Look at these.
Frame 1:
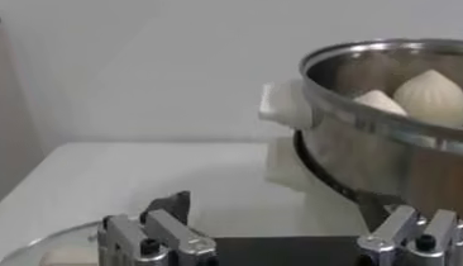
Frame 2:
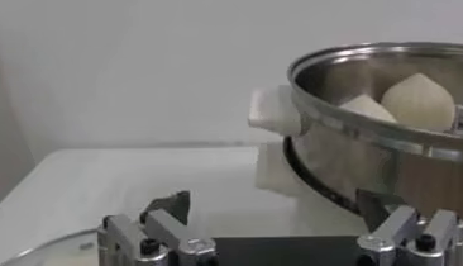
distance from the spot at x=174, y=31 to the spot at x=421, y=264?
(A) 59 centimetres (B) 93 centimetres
(A) 59 centimetres
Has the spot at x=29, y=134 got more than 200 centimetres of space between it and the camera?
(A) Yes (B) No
(B) No
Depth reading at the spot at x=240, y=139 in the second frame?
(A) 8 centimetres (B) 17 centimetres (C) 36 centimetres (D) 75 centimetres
(D) 75 centimetres
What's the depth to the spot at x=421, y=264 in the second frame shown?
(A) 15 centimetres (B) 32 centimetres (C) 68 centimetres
(A) 15 centimetres
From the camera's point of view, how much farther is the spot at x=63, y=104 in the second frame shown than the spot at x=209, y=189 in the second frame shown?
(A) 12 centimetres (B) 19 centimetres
(A) 12 centimetres
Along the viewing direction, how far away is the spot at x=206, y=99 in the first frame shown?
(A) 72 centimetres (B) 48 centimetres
(A) 72 centimetres
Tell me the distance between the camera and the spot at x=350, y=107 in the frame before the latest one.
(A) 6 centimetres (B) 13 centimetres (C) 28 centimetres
(C) 28 centimetres
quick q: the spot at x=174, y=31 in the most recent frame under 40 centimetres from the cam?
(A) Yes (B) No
(B) No
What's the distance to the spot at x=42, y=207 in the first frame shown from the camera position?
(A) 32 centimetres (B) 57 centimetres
(B) 57 centimetres
